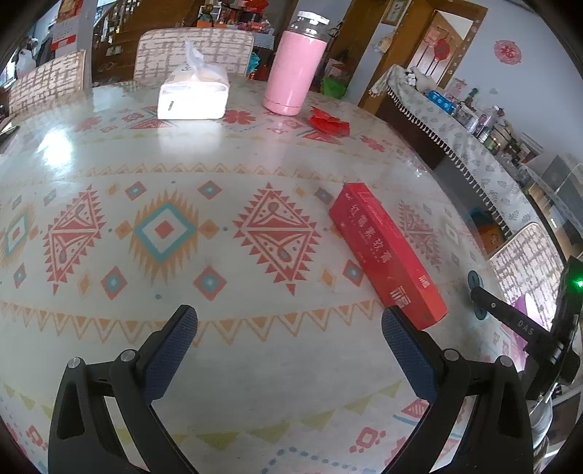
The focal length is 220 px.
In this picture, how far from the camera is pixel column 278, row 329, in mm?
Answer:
about 137 mm
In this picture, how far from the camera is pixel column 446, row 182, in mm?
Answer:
about 1415 mm
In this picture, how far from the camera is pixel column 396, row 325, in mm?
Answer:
about 88 mm
